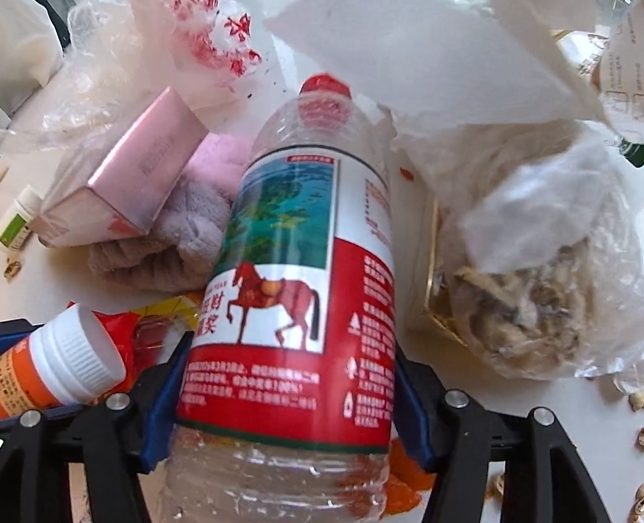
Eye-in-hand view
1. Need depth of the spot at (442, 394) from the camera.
7.9 centimeters
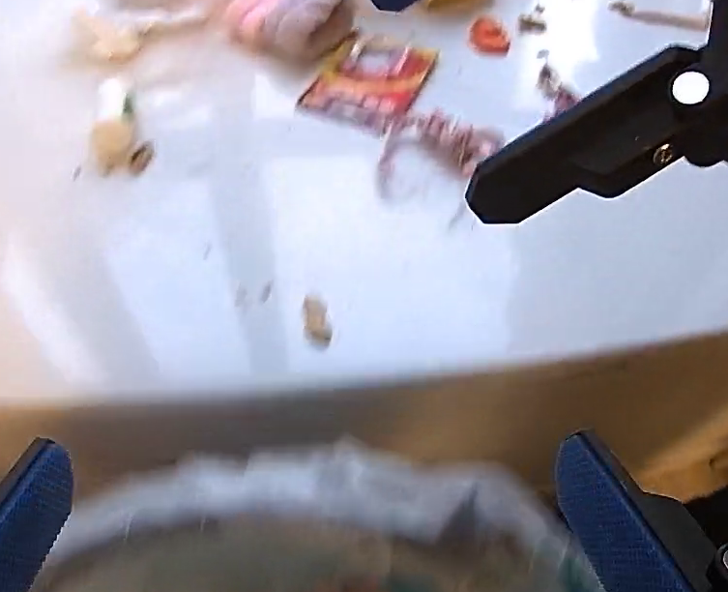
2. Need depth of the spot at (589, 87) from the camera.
47.9 centimeters
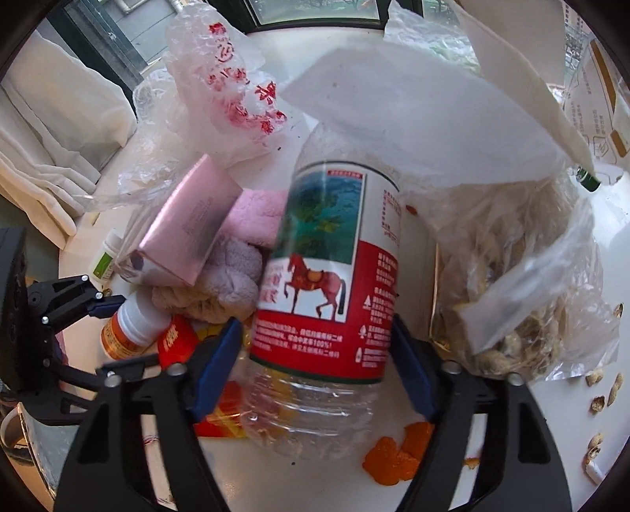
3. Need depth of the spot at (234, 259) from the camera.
12.2 centimeters
